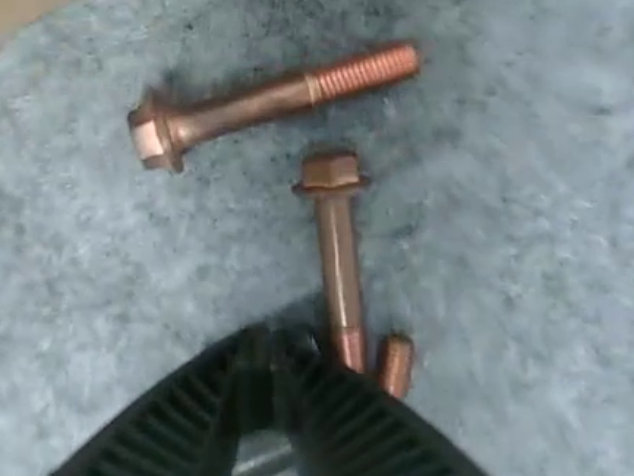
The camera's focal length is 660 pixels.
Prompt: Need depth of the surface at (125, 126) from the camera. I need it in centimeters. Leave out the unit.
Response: 17.5

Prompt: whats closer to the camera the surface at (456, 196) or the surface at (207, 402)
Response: surface at (207, 402)

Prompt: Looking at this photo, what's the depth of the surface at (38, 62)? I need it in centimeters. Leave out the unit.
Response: 17.1

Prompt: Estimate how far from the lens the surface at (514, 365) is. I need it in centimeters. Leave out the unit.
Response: 19.3

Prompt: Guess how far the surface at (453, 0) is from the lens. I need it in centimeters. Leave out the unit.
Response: 17.4

